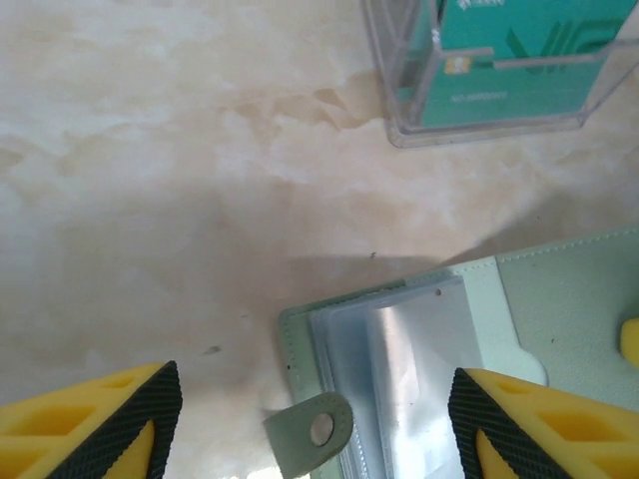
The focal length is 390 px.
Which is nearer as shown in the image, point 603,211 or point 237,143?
point 237,143

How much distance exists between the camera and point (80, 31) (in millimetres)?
163

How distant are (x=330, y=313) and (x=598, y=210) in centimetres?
15.1

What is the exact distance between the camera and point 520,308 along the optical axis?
0.18 meters

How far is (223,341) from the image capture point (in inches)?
6.18

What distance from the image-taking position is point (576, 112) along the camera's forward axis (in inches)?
7.53

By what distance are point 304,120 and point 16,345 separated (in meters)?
0.14

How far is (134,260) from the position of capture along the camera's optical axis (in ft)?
0.51

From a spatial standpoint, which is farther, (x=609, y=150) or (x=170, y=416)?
(x=609, y=150)

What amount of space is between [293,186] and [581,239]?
0.14 meters

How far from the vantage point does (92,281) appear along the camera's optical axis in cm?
15.1

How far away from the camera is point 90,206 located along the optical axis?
155 millimetres

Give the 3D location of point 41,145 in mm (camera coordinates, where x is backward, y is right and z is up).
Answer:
(-154, -108, 39)

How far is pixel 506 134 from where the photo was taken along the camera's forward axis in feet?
0.63

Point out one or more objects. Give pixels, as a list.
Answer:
- clear box (399, 100)

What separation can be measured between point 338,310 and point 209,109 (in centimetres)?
10.1

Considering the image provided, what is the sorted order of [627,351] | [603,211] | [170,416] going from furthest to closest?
[603,211] > [627,351] > [170,416]

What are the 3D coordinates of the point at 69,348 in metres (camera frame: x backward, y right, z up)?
(-0.147, -0.092, -0.040)
